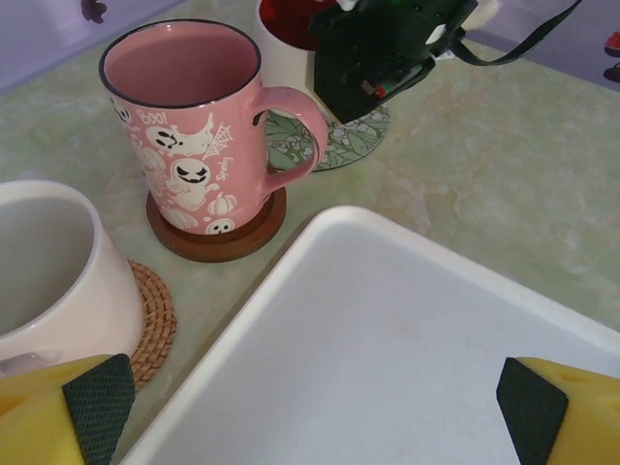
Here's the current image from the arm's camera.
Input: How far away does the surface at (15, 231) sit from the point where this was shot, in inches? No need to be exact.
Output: 7 inches
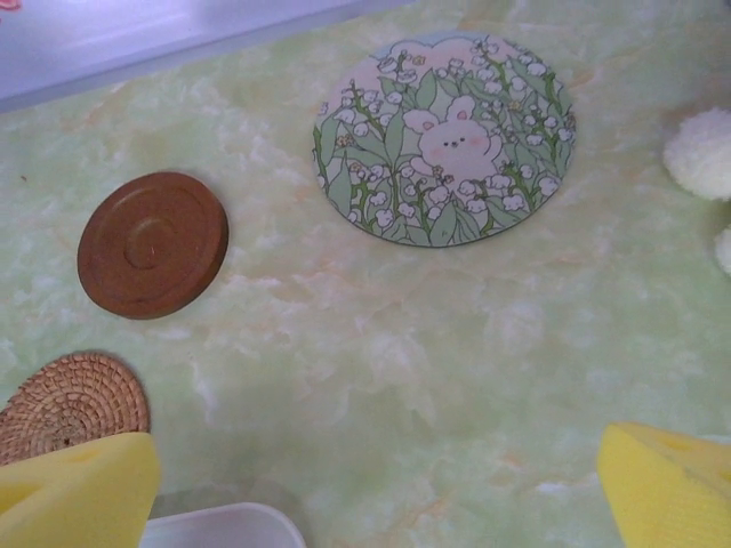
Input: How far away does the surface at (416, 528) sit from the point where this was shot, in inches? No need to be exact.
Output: 9 inches
